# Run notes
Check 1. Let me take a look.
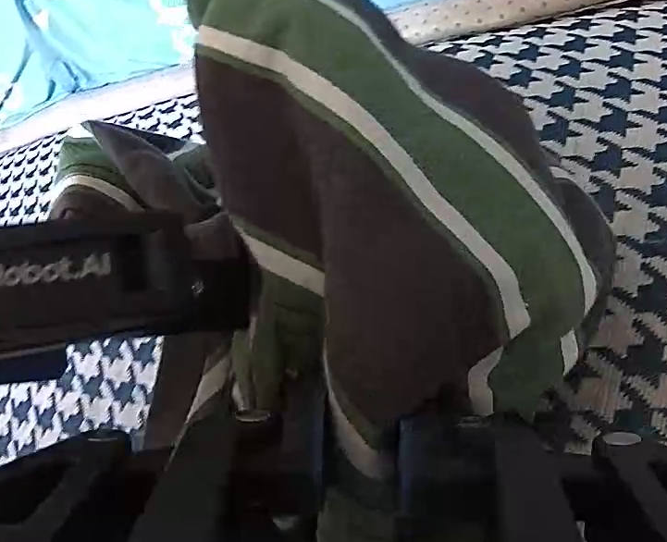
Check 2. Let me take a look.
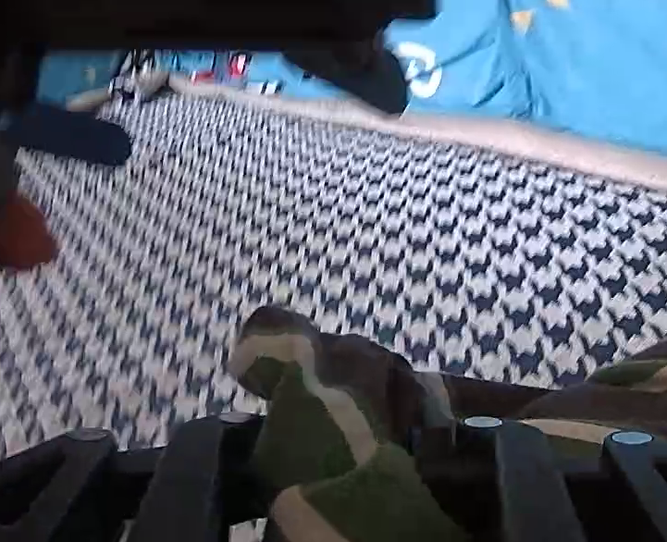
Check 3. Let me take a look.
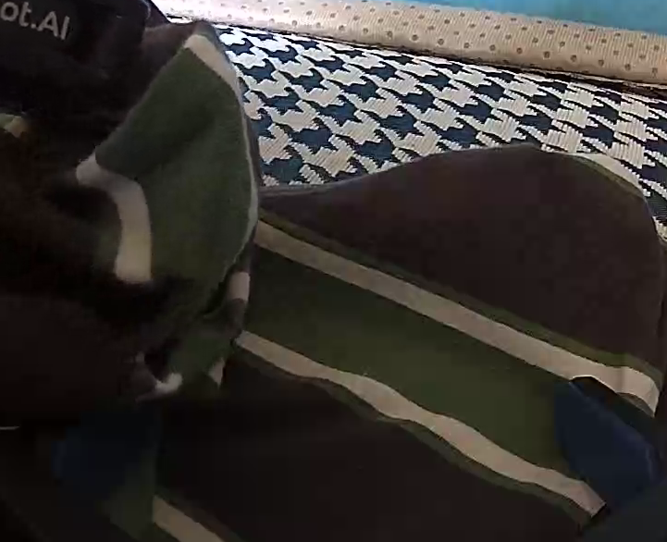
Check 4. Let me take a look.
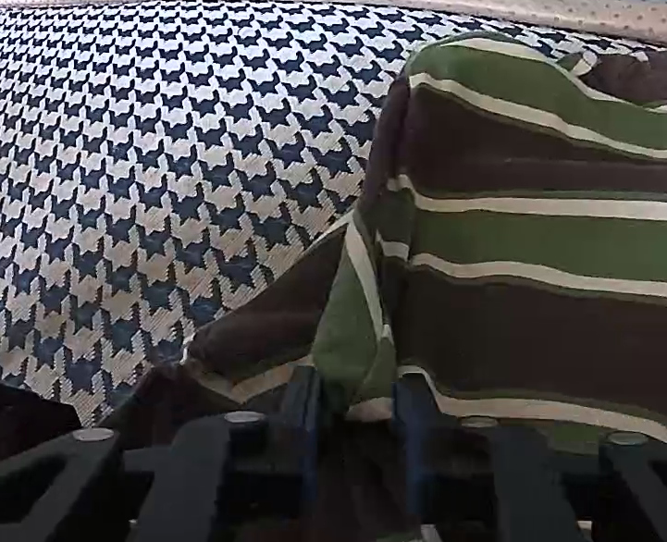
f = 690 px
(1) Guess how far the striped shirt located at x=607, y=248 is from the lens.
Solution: 200 mm
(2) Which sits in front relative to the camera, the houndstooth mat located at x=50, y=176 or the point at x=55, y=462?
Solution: the point at x=55, y=462
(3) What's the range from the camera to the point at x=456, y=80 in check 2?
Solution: 558 mm
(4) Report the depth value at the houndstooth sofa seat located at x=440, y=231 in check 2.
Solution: 417 mm
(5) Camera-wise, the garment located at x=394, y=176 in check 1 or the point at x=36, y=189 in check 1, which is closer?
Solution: the garment located at x=394, y=176 in check 1
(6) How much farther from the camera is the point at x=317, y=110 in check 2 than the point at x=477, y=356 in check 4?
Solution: 479 mm
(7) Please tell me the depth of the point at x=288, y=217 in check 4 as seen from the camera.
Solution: 273 mm
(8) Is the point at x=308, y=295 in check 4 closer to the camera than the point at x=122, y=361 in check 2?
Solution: yes
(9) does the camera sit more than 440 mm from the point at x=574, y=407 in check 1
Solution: no
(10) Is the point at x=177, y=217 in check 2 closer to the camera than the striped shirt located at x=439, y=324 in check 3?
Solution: no
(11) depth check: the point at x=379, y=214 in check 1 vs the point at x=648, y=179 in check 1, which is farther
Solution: the point at x=648, y=179 in check 1
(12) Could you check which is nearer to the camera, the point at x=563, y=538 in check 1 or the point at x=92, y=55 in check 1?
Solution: the point at x=563, y=538 in check 1
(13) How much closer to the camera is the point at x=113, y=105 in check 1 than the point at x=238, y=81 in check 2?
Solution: 256 mm
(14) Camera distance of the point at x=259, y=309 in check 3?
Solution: 148 mm
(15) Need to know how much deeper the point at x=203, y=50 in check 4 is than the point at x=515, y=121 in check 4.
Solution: 157 mm
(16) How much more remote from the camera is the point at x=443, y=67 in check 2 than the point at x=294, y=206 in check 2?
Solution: 79 mm
